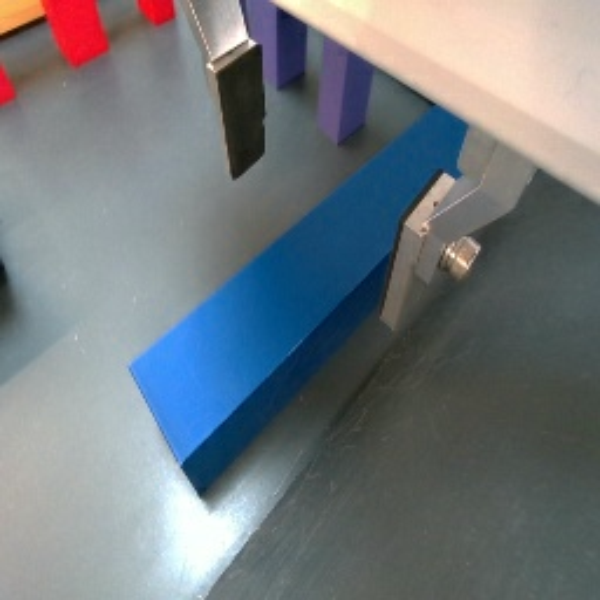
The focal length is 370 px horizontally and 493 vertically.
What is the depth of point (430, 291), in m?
0.20
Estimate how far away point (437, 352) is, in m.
0.16
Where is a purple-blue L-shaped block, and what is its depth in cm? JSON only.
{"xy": [216, 378], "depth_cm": 13.8}
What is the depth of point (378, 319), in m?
0.19
